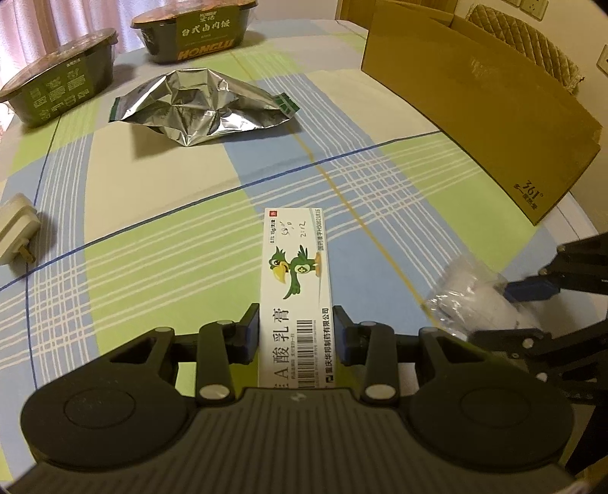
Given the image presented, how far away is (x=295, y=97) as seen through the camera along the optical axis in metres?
0.308

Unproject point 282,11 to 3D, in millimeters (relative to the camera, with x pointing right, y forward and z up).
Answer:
(-54, 718, 771)

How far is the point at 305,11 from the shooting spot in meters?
0.631

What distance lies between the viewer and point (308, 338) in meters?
0.134

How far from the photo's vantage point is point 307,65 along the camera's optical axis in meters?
0.363

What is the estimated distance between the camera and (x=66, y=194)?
0.207m

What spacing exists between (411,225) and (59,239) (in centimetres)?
30.5

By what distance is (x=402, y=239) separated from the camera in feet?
0.701

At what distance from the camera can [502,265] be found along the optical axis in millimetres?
209

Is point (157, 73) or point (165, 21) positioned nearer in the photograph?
point (165, 21)

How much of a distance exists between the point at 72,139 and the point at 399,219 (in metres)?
0.376

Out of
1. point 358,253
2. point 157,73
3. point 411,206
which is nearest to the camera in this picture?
point 358,253

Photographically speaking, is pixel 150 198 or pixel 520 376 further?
pixel 150 198

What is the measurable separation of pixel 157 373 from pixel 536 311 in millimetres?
248

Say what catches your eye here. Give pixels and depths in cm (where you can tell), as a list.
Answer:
- white plug adapter [16, 224]
- brown cardboard box [474, 106]: 24.7 cm
- green bird [296, 270]: 15.3 cm
- crumpled silver foil bag [198, 102]: 22.4 cm

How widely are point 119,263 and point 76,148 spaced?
185mm

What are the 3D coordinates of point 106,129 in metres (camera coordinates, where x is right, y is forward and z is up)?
(-0.226, 0.258, 0.132)

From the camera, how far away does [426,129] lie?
306mm
